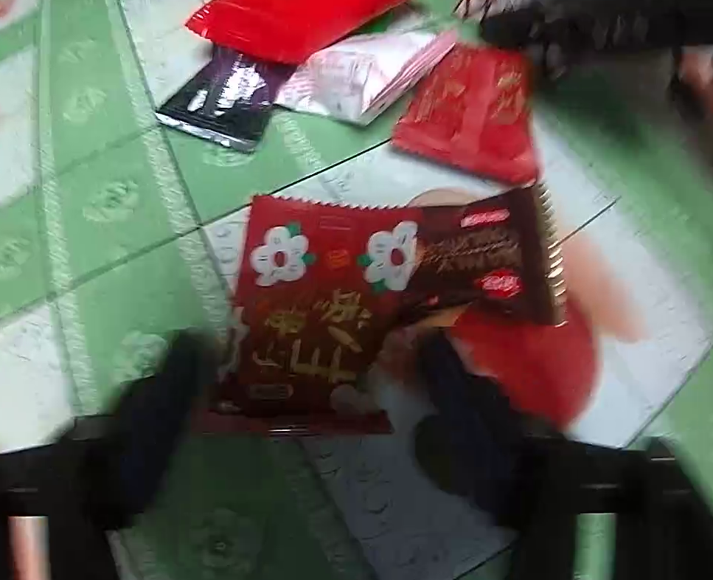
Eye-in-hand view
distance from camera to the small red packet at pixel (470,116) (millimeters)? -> 150 millimeters
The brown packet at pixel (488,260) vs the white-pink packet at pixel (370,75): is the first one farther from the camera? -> no
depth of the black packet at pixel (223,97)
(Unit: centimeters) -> 15.9 centimeters
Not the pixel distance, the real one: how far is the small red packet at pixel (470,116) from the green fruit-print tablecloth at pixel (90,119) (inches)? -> 6.5 inches
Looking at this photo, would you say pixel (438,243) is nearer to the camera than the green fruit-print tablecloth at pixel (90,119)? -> yes
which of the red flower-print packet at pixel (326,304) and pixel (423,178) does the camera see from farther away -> pixel (423,178)
